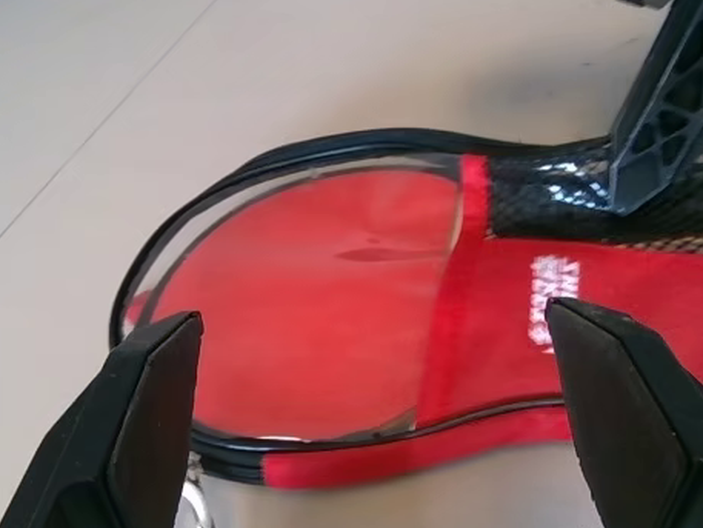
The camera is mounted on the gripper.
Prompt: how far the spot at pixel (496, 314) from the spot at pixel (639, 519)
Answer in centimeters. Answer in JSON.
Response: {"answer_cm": 13.7}

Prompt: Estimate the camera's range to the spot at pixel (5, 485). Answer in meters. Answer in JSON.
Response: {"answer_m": 0.256}

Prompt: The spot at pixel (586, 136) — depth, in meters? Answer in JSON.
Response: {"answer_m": 0.301}

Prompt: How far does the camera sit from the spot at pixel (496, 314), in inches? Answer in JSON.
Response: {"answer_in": 8.5}

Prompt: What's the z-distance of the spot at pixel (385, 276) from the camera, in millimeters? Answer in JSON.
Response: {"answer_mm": 247}

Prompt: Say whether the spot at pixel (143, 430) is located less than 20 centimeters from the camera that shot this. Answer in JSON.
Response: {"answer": true}

